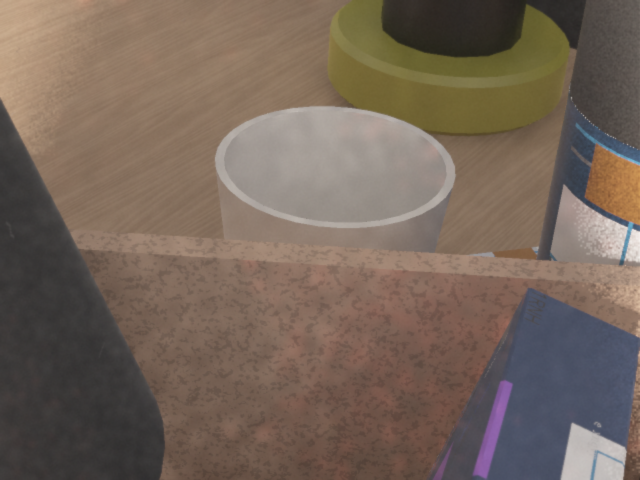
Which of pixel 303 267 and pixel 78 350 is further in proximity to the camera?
pixel 303 267

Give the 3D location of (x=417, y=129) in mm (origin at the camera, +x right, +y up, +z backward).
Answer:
(35, 39, -421)

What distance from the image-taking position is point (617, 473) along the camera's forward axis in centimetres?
24.6

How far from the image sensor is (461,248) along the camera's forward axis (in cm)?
55.2

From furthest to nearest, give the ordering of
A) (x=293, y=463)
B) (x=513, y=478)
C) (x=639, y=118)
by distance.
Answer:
(x=293, y=463)
(x=639, y=118)
(x=513, y=478)

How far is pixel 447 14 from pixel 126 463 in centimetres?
42.6

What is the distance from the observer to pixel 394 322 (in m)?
0.335

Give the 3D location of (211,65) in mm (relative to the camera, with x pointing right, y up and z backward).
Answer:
(-64, 103, -698)

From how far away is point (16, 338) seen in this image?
0.716 ft

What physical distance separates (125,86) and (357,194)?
0.267 metres

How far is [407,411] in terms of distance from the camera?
1.158ft

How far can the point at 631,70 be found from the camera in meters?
0.320

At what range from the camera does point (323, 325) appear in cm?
33.6

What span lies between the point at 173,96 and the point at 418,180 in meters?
0.273

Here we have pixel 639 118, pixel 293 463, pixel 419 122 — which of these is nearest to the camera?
pixel 639 118

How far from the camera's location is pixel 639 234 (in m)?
0.338

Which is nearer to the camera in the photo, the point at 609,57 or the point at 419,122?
the point at 609,57

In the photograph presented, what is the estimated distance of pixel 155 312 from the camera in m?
0.336

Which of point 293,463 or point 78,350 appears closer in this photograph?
point 78,350

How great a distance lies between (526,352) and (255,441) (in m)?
0.119

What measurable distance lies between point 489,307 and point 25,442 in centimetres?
14.8

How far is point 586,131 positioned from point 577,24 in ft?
1.610

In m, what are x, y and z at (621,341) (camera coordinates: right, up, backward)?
(0.073, -0.024, -0.286)
